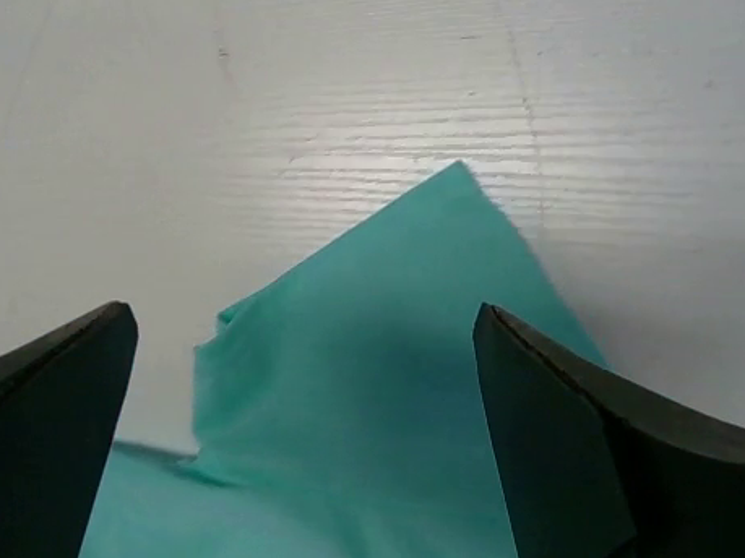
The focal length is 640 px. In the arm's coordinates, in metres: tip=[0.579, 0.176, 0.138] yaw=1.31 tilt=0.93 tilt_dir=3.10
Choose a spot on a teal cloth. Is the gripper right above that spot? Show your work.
Teal cloth: at (338, 500)
Spot straight below the gripper: (394, 293)
Gap right in the image ≈ -0.025 m
Gap up in the image ≈ -0.089 m
Image right, in the arm's axes = (cos(yaw), sin(yaw)) = (cos(1.31), sin(1.31)) = (0.258, 0.966)
Image up, in the arm's axes = (-sin(yaw), cos(yaw)) = (-0.966, 0.258)
Move = gap right × image right + gap up × image up = -0.025 × (0.258, 0.966) + (-0.089) × (-0.966, 0.258) = (0.080, -0.047) m
New position = tip + move = (0.579, 0.176) + (0.080, -0.047) = (0.659, 0.129) m
Length of the move = √(0.080² + (-0.047)²) = 0.093 m
Lined up (within 0.02 m)? 0.093 ≥ 0.02, so no
